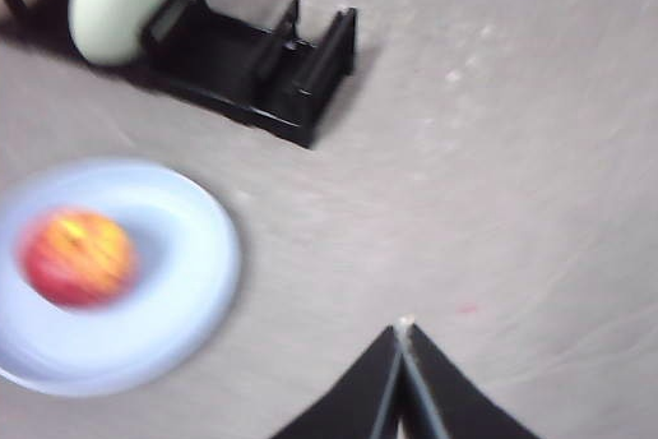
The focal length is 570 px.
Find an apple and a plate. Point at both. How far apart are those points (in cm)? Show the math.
Apple: at (75, 257), depth ≈ 40.2 cm
Plate: at (166, 295), depth ≈ 47.4 cm
Offset in the image plane ≈ 4.8 cm
Depth offset = 47.4 - 40.2 = 7.2 cm
Total distance = √(offset in the image plane² + depth offset²) = √(4.8² + 7.2²) = 8.7 cm
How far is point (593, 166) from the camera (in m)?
0.598
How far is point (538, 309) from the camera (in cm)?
51.2
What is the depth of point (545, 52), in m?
0.670
